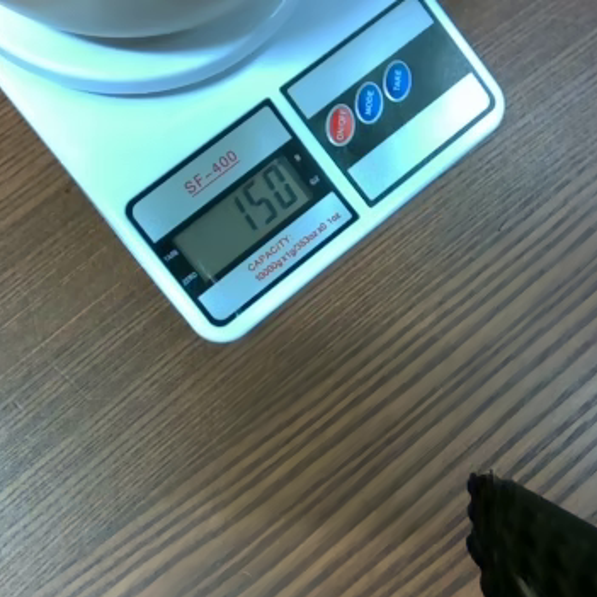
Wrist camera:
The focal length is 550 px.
Taken left-right from the claw, the scale at [245, 133] is located 0.7 cm to the right.
The gripper's vertical error to the scale at [245, 133], expressed in its own frame, is 4.1 cm up.
In the gripper's forward direction, the gap from the tips to the scale at [245, 133] measures 13.7 cm.
